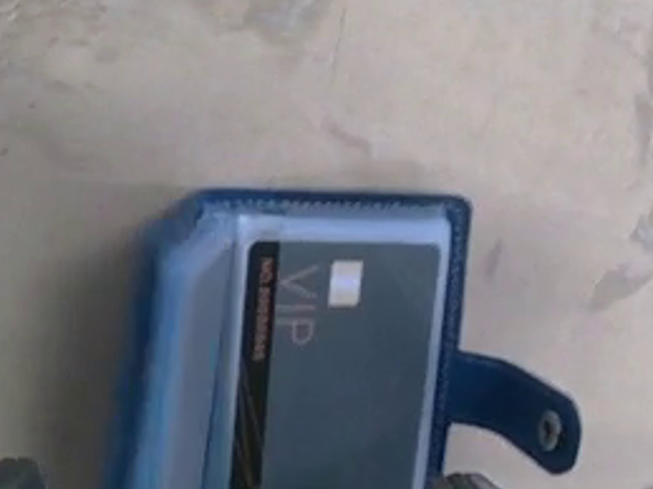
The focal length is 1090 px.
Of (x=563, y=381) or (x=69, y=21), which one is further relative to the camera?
(x=563, y=381)

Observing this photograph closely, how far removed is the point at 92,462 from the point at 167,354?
1.76 inches

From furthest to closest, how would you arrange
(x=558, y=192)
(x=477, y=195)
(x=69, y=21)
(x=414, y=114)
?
(x=558, y=192)
(x=477, y=195)
(x=414, y=114)
(x=69, y=21)

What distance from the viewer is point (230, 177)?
0.262 metres

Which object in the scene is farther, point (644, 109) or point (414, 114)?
point (644, 109)

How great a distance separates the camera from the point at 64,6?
8.96 inches

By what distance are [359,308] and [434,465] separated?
0.056 metres

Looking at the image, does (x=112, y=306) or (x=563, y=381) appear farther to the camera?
(x=563, y=381)

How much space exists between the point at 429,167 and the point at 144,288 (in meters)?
0.094

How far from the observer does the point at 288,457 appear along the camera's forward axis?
26.9 cm

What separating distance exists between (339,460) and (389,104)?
0.094 m

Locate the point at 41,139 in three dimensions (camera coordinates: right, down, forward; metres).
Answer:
(-0.061, -0.022, 0.229)

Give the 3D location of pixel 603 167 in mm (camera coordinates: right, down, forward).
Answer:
(88, -24, 353)

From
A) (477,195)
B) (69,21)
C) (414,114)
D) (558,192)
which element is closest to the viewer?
(69,21)

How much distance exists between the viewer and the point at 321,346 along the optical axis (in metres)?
0.267

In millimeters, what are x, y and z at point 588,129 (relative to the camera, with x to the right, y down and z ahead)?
(82, -35, 345)

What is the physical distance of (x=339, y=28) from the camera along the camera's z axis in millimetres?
275

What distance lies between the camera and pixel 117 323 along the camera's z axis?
0.248 metres

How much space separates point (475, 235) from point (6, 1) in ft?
0.508

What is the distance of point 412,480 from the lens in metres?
0.293

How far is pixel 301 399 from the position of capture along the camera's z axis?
0.267m

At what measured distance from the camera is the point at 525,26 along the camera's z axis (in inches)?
12.54

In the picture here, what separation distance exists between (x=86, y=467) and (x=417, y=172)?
0.120 meters
